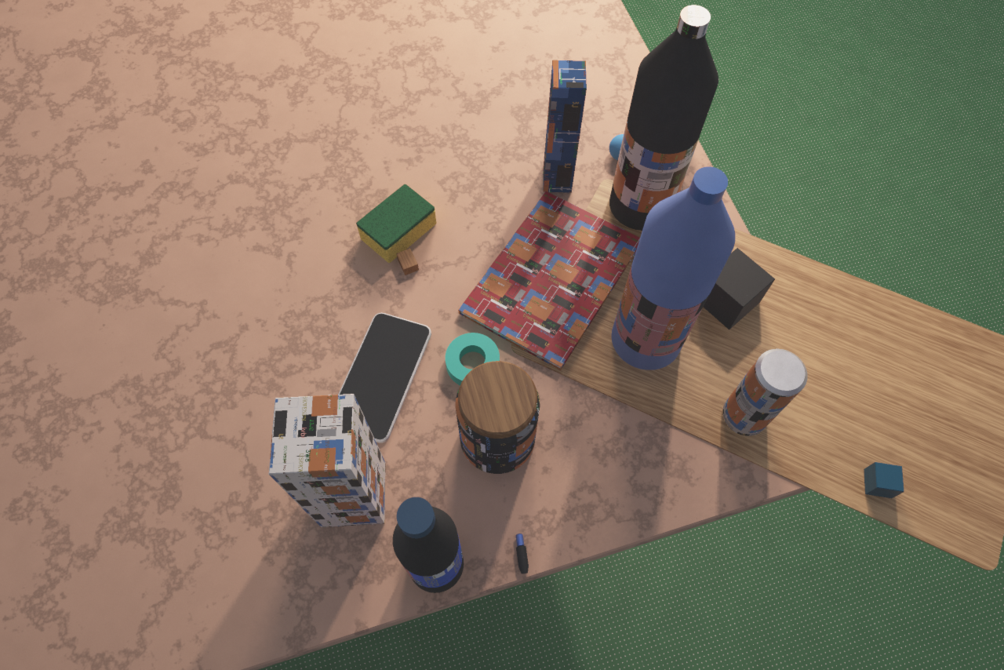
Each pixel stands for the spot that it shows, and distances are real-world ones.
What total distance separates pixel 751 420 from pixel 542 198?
40.3 centimetres

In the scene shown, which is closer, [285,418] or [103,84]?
[285,418]

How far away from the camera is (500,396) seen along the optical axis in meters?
0.747

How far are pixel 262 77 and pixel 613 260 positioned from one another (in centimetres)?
61.0

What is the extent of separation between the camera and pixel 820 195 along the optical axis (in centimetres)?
214.3

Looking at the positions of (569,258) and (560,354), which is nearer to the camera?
(560,354)

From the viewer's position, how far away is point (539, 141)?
1.068 m

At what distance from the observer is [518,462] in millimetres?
824

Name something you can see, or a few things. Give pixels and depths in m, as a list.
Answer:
- can [765, 391]: 0.759 m
- bottle [664, 119]: 0.811 m

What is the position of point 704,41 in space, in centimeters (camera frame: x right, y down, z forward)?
(20.9, -30.2, 75.9)

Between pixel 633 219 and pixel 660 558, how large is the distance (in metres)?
0.984

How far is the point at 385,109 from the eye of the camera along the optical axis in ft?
3.588

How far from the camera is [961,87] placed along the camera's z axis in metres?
2.337

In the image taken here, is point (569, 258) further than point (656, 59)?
Yes

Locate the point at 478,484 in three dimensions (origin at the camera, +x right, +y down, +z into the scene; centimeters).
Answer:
(-2.6, 17.1, 84.2)

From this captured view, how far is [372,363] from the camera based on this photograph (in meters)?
0.900

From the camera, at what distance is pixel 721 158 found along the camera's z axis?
2.203 metres

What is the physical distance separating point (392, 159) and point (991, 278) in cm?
178.5
